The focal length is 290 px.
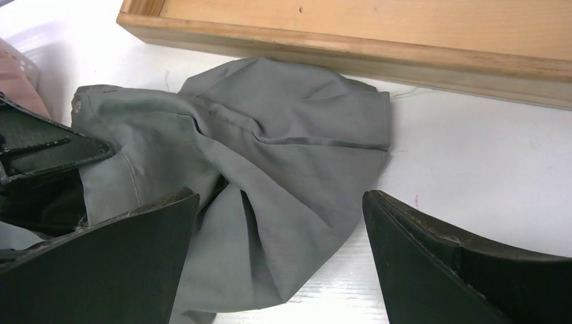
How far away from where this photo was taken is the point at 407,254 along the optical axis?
3.89 inches

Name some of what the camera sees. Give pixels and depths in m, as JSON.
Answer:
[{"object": "skirt", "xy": [270, 175], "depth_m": 0.283}]

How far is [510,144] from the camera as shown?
0.258m

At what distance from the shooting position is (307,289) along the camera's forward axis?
29.4cm

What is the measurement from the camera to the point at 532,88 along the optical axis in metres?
0.236

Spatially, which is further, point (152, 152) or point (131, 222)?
point (152, 152)

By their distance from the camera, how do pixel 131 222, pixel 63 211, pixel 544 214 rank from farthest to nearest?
pixel 63 211
pixel 544 214
pixel 131 222

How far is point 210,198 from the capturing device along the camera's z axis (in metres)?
0.323

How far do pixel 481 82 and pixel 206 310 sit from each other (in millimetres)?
319

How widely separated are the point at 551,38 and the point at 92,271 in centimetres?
36.8

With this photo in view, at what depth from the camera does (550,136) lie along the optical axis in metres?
0.249

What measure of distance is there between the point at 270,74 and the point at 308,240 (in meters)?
0.181

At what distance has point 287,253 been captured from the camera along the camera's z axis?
257 mm

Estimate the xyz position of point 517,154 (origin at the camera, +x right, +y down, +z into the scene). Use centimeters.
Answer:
(20.7, -0.5, 25.4)

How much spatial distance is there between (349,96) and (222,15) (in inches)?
9.03

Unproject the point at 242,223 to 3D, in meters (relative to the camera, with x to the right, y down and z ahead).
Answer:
(-0.039, 0.060, 0.276)

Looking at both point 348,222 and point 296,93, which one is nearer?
point 348,222

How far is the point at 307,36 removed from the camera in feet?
0.952
